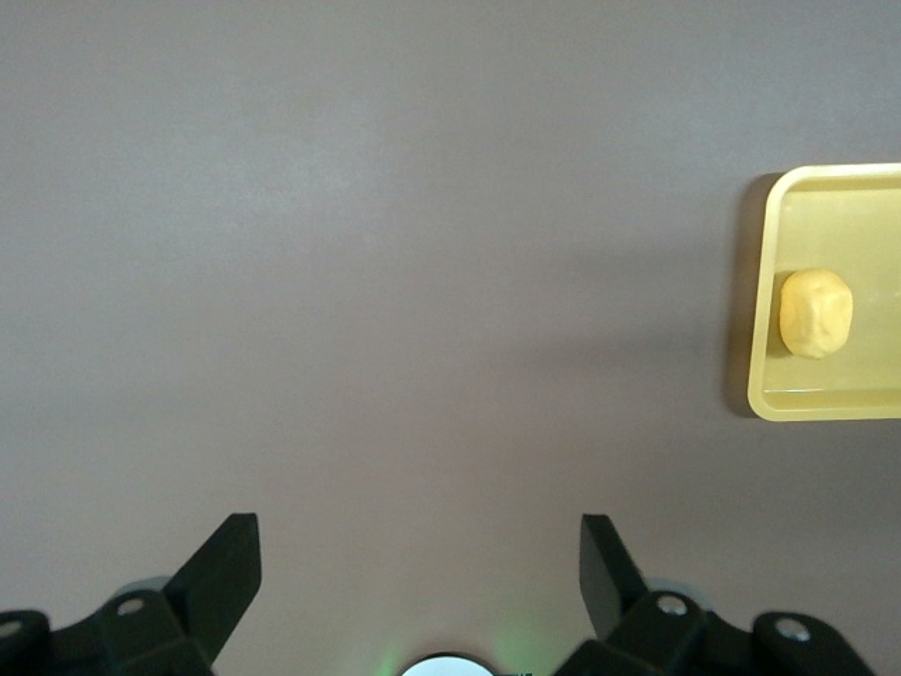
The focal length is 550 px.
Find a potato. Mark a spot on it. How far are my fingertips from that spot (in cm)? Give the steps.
Where the fingertips would meet: pixel (420, 550), depth ≈ 16.4 cm
Potato: pixel (815, 313), depth ≈ 53.0 cm
Ahead = object depth − fingertip depth = 53.0 − 16.4 = 36.6 cm
Right of the fingertips ≈ 36.4 cm
Down from the fingertips ≈ -9.2 cm
Total distance = √(ahead² + right² + down²) = √(36.6² + 36.4² + (-9.2)²) = 52.4 cm
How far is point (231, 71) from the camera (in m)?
0.522
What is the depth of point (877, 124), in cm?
52.9
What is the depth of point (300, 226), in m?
0.557
